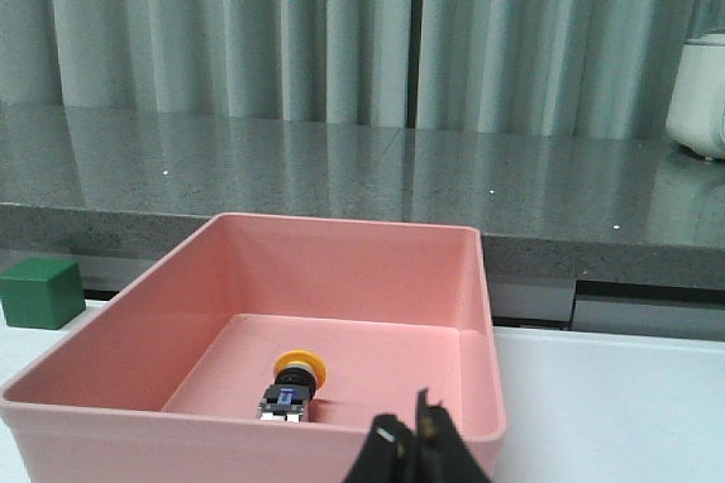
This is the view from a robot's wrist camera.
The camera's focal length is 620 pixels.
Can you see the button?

Yes.

